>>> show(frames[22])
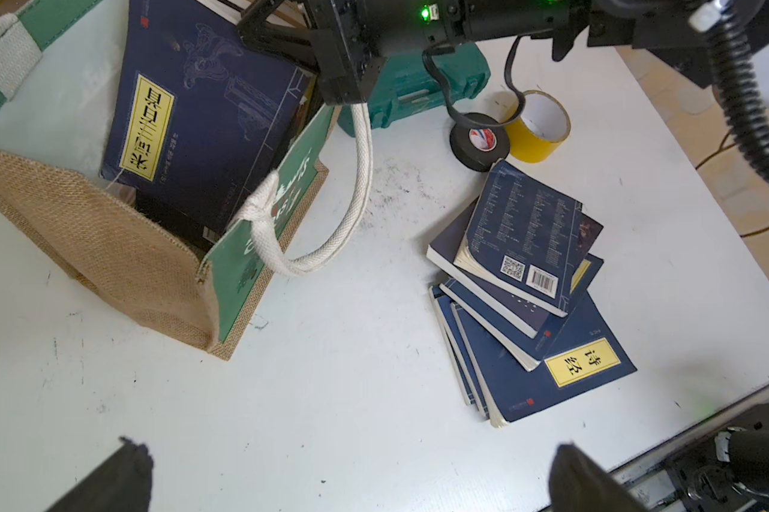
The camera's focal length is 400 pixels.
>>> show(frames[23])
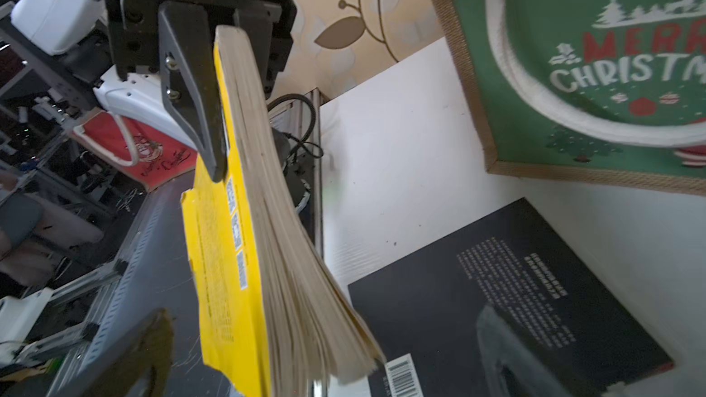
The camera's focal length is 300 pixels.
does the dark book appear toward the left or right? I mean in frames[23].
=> Right
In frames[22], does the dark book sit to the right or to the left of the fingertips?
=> Left
